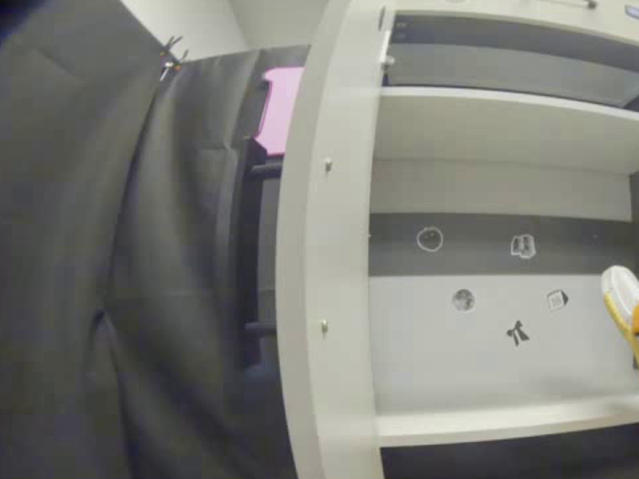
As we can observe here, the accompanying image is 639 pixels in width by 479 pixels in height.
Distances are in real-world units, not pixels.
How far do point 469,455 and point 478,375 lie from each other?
0.163 meters

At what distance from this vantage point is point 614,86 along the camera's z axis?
0.581 meters

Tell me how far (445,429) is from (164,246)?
0.766 metres

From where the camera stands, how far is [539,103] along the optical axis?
1.482ft

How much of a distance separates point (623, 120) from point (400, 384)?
55.0cm

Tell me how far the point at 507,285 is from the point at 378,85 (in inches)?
16.01

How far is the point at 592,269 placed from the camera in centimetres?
59.9

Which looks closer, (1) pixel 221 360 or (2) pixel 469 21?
(2) pixel 469 21

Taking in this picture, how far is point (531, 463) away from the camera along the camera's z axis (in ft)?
1.814

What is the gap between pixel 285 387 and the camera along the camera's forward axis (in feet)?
0.653

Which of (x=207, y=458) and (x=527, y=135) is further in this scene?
(x=207, y=458)

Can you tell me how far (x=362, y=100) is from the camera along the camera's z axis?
35.6 cm

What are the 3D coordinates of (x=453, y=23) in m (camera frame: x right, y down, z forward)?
(0.142, -0.361, 0.521)

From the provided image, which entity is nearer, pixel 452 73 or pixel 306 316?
pixel 306 316

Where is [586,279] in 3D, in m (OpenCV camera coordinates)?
(0.442, 0.065, 0.597)

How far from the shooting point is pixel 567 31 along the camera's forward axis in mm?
474

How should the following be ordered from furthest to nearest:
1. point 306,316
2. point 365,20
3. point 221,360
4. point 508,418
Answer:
point 221,360 > point 508,418 > point 365,20 > point 306,316

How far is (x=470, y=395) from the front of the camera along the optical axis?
1.711 ft

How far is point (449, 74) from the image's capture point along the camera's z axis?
2.232ft

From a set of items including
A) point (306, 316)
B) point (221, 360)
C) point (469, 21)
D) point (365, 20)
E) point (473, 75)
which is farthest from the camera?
point (221, 360)

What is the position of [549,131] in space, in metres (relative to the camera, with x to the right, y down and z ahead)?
(0.301, -0.188, 0.517)

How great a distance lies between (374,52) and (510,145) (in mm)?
320

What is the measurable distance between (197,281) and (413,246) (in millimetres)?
486
